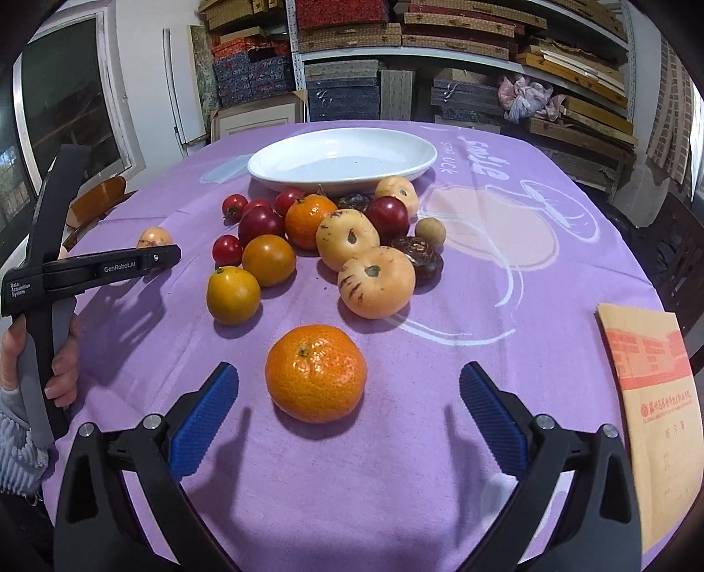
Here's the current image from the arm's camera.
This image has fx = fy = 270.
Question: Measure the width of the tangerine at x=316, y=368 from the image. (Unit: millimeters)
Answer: 45

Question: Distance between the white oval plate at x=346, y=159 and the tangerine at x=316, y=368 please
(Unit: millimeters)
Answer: 348

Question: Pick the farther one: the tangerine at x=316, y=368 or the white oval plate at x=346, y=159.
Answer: white oval plate

